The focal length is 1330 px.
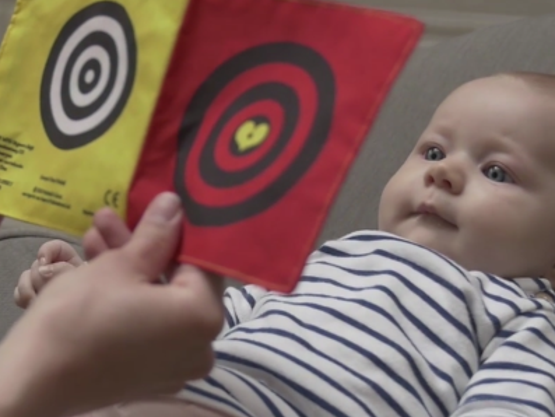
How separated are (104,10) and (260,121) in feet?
0.51

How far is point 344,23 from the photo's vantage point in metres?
0.85

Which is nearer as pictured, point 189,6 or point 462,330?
point 189,6

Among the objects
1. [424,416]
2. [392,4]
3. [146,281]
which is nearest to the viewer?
[146,281]

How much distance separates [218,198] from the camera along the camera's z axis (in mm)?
860

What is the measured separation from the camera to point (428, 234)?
1194 millimetres

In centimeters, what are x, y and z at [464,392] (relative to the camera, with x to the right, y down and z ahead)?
(15, 15, 107)

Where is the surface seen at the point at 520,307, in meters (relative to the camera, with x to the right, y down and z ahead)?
(0.20, 0.08, 1.12)

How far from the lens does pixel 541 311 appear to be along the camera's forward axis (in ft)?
3.66

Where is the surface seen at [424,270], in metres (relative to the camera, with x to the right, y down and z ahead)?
(0.13, 0.05, 1.15)

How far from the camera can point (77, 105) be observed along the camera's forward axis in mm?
937

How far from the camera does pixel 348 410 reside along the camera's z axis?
103 cm

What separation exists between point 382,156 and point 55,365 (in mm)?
687

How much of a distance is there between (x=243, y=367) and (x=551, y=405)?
24cm

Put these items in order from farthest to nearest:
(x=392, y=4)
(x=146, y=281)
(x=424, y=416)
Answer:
(x=392, y=4)
(x=424, y=416)
(x=146, y=281)

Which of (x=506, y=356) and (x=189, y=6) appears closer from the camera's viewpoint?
(x=189, y=6)

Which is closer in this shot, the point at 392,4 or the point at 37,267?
the point at 37,267

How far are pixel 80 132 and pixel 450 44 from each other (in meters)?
0.60

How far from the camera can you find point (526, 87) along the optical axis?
3.96ft

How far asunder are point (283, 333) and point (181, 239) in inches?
10.4

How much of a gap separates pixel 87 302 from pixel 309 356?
1.13 ft

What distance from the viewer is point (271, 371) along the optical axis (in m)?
1.05

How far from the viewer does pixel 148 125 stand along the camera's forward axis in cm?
89
